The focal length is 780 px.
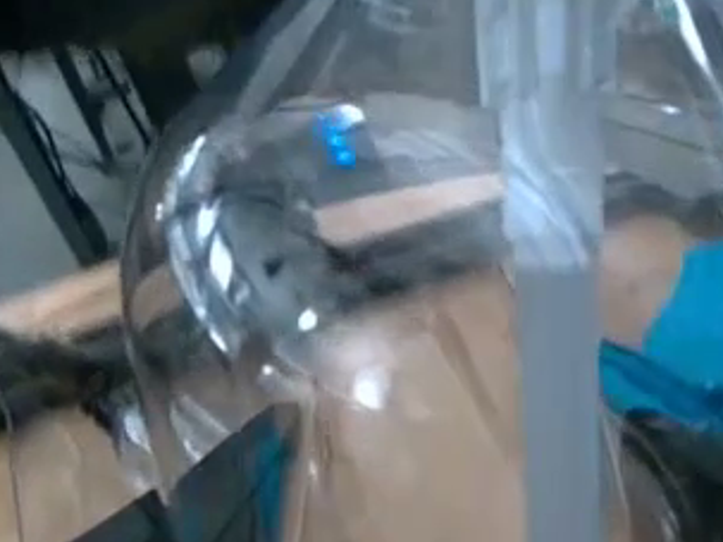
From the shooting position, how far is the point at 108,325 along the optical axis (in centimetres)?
72.2

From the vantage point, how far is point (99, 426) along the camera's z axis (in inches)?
23.82

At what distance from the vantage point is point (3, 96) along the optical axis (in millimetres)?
2114

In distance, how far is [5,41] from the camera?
0.17 meters

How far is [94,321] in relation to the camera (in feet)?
2.40

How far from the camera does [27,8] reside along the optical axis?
0.17m
